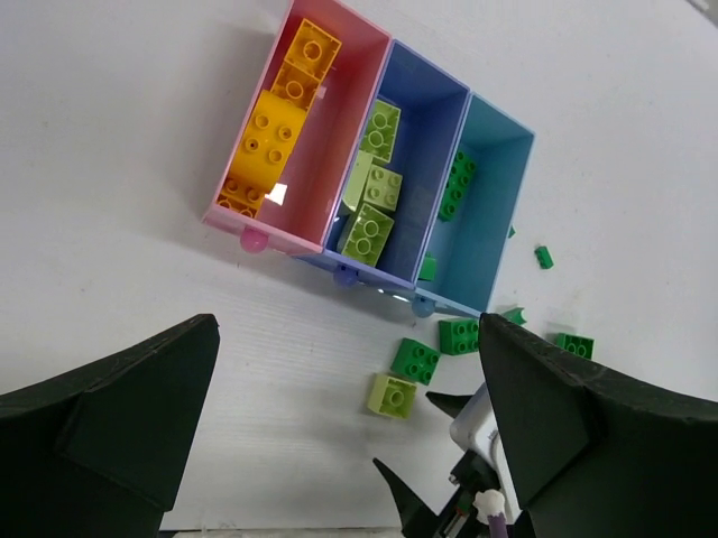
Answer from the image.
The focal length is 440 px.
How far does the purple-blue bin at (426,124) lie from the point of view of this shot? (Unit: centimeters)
37.9 centimeters.

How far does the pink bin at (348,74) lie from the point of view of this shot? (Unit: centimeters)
35.6 centimeters.

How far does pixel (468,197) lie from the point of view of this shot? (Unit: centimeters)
42.0 centimeters.

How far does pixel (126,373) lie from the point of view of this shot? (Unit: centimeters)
9.5 centimeters.

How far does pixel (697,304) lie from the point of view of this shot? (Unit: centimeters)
60.3 centimeters.

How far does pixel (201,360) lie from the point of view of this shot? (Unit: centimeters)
13.8 centimeters.

